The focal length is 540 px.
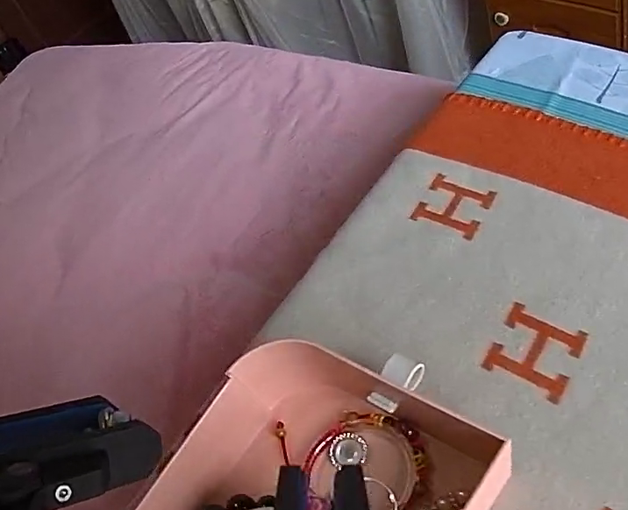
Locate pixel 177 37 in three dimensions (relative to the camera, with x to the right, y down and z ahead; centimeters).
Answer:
(-51.2, -84.8, 189.7)

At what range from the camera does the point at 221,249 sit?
0.58 m

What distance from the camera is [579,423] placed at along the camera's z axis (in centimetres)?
22.4

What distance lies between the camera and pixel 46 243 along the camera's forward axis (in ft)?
2.42

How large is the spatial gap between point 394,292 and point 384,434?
0.09 m

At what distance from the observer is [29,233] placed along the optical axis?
2.565ft

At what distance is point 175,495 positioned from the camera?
239mm

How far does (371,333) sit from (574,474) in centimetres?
13.5

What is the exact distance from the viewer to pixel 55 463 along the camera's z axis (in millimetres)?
124

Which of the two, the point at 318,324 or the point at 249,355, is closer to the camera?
the point at 249,355

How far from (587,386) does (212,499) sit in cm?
20.2

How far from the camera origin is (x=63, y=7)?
102.08 inches

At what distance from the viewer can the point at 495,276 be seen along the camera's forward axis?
0.960 ft

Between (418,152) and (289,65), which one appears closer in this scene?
(418,152)

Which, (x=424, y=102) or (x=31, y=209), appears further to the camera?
(x=31, y=209)

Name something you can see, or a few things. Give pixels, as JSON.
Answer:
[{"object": "small pink trinket", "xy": [317, 509]}]

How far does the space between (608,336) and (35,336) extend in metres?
0.62

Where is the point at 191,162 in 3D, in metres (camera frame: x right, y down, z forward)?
(-0.164, -0.128, 0.710)
